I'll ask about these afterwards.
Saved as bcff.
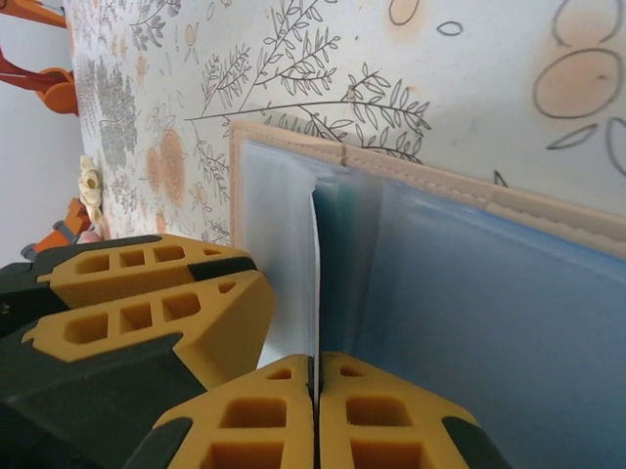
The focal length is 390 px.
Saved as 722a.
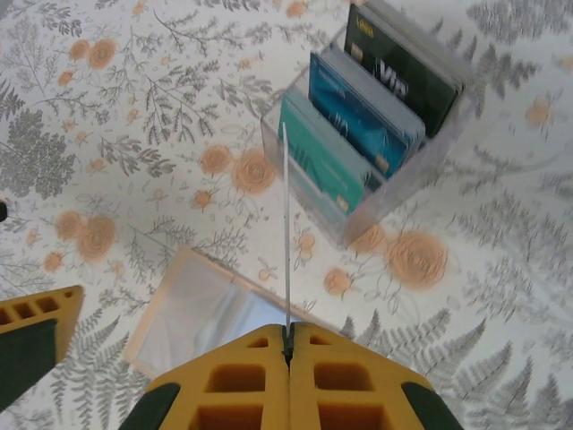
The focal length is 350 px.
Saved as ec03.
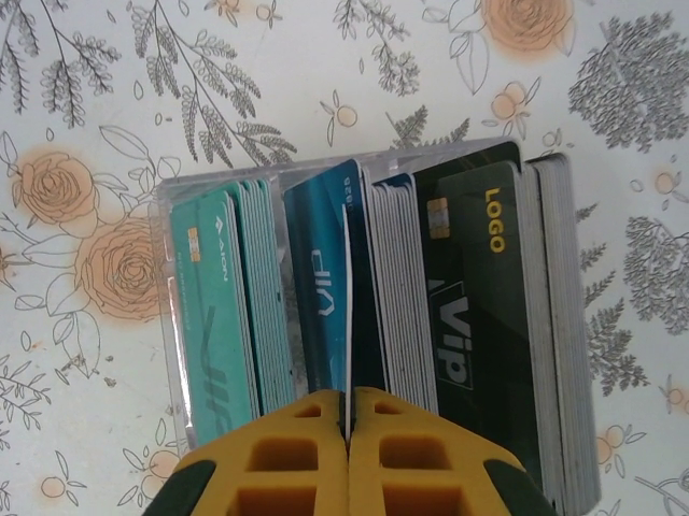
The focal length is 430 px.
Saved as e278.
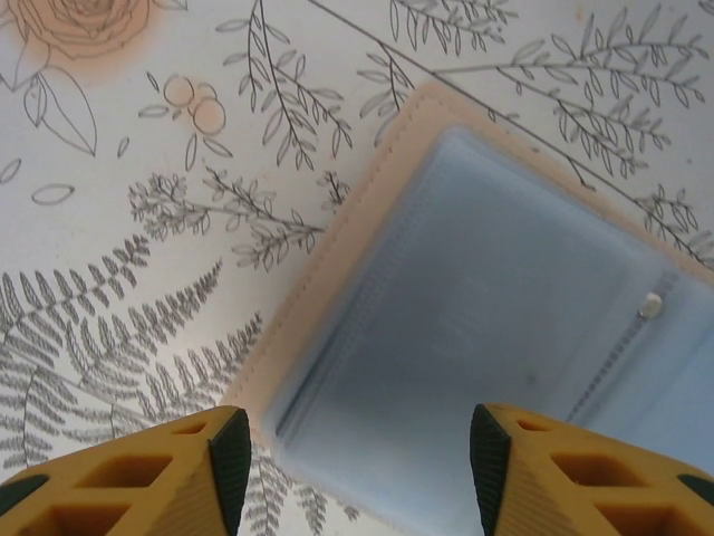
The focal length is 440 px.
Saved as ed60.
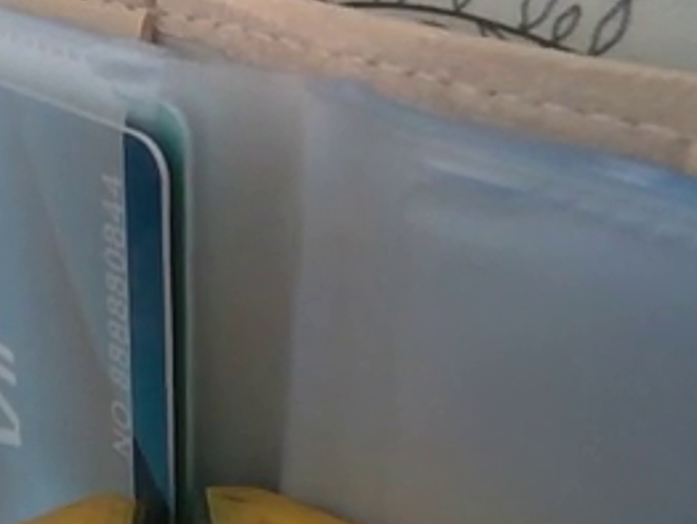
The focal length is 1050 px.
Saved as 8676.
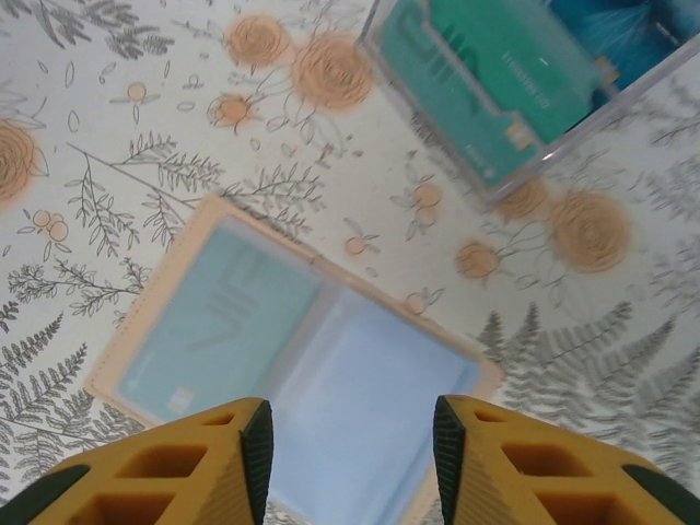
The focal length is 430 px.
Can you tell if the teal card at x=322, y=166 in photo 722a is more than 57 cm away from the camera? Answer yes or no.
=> No.
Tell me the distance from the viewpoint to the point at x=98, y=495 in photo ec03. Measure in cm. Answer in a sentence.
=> The camera sees the point at x=98, y=495 in photo ec03 at a depth of 16.4 cm.
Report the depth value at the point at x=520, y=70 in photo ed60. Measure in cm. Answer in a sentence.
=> From where the picture was taken, the point at x=520, y=70 in photo ed60 is about 7.3 cm away.
